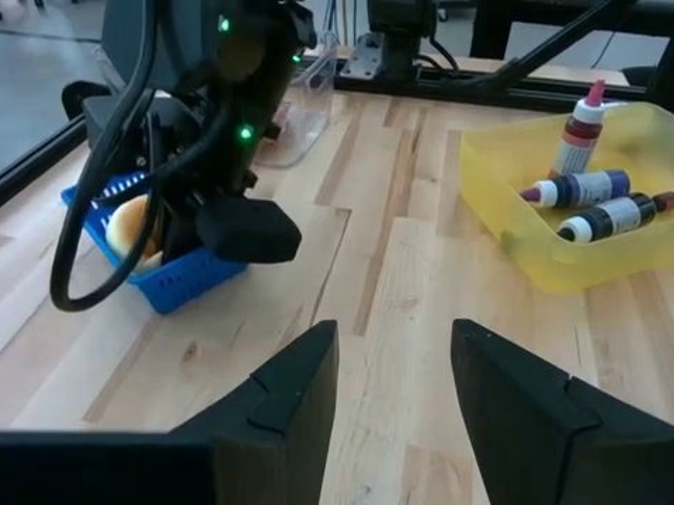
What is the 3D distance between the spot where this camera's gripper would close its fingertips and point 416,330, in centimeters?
26.1

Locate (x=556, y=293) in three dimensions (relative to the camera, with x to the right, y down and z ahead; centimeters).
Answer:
(19.4, 3.6, 39.1)

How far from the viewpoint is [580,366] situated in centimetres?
33.6

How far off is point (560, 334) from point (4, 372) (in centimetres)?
42.6

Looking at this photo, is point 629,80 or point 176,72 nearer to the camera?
point 176,72

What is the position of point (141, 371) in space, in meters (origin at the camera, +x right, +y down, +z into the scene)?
(-0.144, 0.087, 0.339)

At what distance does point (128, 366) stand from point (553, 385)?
33.6 cm

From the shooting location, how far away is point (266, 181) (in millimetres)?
518

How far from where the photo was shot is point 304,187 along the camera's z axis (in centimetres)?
51.1

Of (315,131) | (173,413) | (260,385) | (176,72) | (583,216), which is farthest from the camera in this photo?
(315,131)

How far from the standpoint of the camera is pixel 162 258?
0.357 m

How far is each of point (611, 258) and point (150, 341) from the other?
38.2 cm

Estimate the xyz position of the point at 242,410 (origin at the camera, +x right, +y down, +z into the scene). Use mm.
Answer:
(-13, 22, 63)

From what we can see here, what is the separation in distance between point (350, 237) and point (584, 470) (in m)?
0.394

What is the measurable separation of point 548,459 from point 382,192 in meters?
0.449

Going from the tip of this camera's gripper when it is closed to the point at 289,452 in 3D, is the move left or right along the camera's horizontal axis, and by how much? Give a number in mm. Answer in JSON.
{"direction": "left", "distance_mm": 21}

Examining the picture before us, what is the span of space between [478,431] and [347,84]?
0.670 metres

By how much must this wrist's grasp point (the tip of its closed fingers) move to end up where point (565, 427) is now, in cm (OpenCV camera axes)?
(1.6, 0.3, -5.0)

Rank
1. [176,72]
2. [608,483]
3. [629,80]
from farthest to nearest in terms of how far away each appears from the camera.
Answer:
1. [629,80]
2. [176,72]
3. [608,483]

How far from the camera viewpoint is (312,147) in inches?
22.60

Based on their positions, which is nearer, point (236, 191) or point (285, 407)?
point (285, 407)

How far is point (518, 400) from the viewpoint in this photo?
71mm

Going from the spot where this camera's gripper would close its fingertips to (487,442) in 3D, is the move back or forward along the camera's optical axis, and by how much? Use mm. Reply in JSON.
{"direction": "back", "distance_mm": 26}

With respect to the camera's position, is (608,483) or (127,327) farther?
(127,327)

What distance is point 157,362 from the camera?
0.344m

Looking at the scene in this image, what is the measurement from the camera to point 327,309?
1.243 feet

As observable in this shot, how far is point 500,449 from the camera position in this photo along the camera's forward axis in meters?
0.078
